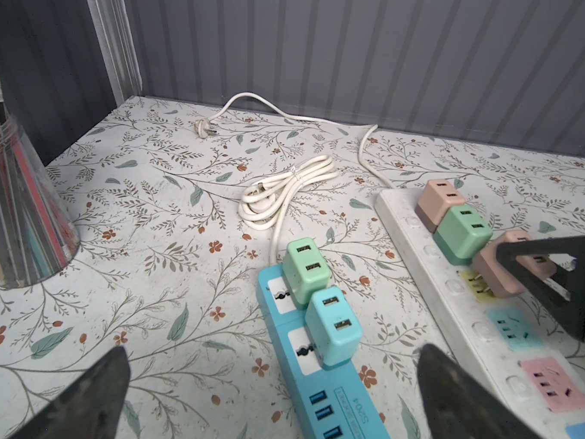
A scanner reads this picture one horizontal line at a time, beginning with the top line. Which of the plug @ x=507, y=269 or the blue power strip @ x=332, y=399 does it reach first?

the plug

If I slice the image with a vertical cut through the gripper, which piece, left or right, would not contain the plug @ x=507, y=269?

left

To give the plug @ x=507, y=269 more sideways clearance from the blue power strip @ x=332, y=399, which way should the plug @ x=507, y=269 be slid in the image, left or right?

right

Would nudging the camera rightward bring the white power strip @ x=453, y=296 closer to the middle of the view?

yes

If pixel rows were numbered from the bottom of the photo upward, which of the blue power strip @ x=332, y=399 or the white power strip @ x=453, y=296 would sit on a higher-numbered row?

the white power strip

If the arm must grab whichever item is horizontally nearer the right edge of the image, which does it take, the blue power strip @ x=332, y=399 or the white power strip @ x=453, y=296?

the white power strip

